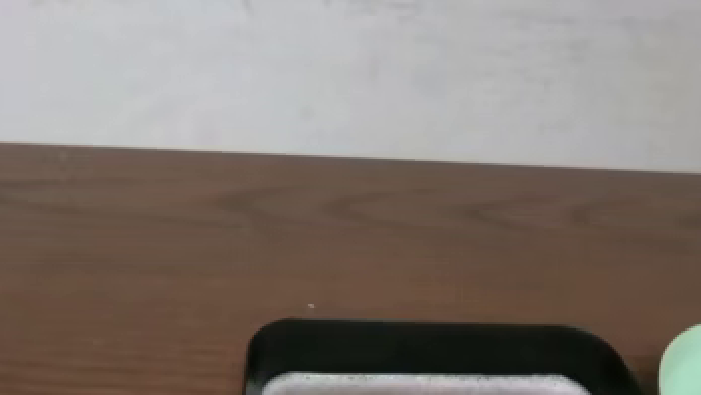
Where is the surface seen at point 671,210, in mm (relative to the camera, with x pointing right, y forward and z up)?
(290, 586, -12)

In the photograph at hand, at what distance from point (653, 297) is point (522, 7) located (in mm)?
275

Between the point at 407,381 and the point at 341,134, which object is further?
the point at 341,134

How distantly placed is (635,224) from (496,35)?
20.4 cm

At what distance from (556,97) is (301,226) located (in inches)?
11.19

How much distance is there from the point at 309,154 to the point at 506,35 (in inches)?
8.15

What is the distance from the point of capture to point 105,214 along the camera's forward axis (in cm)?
49.5

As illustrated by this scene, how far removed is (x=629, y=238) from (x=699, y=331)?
0.627 ft

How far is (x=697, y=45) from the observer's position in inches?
24.11

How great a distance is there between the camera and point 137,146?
0.604 m

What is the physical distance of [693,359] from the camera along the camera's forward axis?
1.111 ft

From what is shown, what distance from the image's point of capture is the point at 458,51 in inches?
23.33

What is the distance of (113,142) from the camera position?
0.601m

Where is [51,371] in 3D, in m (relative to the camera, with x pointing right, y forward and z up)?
(-0.158, 0.339, -0.092)

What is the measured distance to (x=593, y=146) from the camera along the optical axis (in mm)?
645

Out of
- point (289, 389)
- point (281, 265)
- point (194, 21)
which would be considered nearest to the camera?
point (289, 389)

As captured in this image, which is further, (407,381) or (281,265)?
(281,265)

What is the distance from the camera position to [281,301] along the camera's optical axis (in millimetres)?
412

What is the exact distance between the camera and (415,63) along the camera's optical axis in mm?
594

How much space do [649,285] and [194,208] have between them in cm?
34.7

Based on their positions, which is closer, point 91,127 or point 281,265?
point 281,265

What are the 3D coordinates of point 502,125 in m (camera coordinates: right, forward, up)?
(0.144, 0.627, 0.067)

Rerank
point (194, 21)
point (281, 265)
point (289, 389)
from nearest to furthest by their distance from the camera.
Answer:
point (289, 389)
point (281, 265)
point (194, 21)
